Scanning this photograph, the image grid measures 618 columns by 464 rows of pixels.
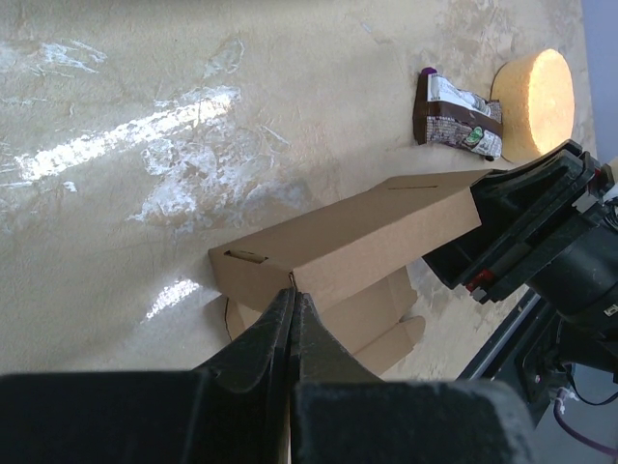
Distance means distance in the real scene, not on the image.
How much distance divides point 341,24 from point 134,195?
0.180 m

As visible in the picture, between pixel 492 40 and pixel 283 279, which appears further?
pixel 492 40

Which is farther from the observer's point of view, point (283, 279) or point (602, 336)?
point (602, 336)

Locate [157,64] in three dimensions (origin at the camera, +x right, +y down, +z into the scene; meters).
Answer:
(-0.079, -0.086, 0.188)

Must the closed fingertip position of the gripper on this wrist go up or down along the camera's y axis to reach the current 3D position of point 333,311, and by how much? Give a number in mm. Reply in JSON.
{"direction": "down", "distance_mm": 29}

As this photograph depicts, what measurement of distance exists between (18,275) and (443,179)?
23.4 cm

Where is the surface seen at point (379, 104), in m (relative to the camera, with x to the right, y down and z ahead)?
(0.048, -0.098, 0.283)

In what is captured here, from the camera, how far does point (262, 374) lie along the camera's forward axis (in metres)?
0.070

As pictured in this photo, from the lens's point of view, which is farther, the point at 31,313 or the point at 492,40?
the point at 492,40

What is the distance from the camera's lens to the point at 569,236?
0.192 metres

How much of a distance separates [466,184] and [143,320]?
19.1 cm

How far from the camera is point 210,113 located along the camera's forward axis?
0.206 metres

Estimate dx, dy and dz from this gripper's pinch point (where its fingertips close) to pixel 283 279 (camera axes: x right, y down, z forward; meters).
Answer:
(-0.005, -0.007, 0.003)

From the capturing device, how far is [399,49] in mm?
293

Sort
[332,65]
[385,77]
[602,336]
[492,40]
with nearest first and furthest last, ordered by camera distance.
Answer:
[602,336]
[332,65]
[385,77]
[492,40]

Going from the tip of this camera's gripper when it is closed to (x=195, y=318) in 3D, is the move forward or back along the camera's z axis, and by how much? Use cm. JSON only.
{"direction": "forward", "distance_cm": 5.9}

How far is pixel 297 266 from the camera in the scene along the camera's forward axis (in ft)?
0.487

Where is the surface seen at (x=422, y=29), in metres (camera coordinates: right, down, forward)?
(0.089, -0.170, 0.308)

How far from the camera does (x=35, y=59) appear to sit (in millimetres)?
159

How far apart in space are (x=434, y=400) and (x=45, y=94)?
0.197m

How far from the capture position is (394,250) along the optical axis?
6.94 inches

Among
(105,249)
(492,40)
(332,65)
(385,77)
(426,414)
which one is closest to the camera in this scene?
(426,414)

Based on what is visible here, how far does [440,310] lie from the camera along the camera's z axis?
34.5 cm

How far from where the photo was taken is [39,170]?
0.162 meters

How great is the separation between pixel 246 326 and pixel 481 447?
8.06 inches

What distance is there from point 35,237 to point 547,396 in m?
0.559

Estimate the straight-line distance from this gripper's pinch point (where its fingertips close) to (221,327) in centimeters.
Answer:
8.7
